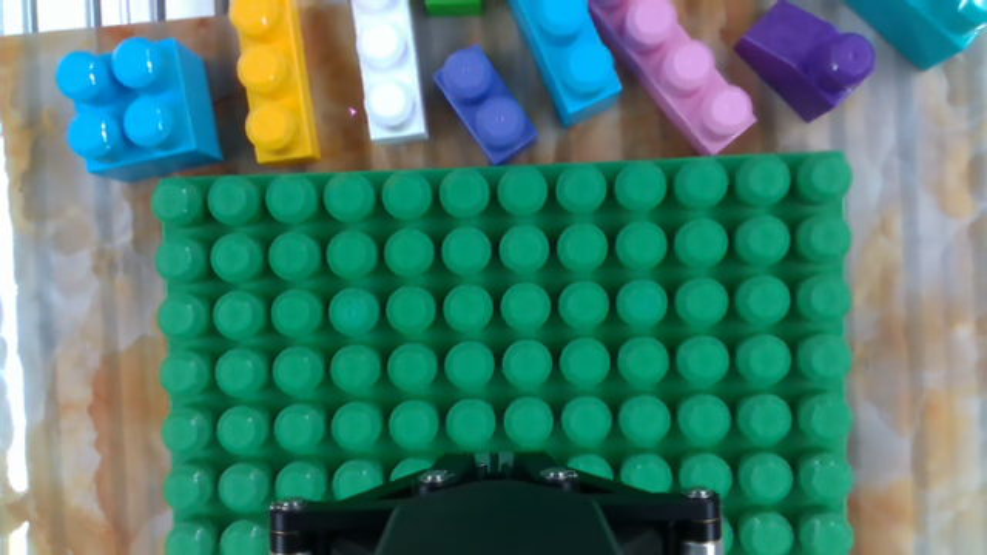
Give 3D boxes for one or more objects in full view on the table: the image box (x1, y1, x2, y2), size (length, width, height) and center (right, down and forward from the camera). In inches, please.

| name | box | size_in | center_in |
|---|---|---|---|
| blue toy block | [56, 37, 222, 182] | [2.6, 2.5, 2.3] | [-7.7, -3.6, 15.7] |
| purple toy block | [433, 46, 537, 165] | [2.5, 1.2, 1.5] | [-0.2, -3.8, 15.7] |

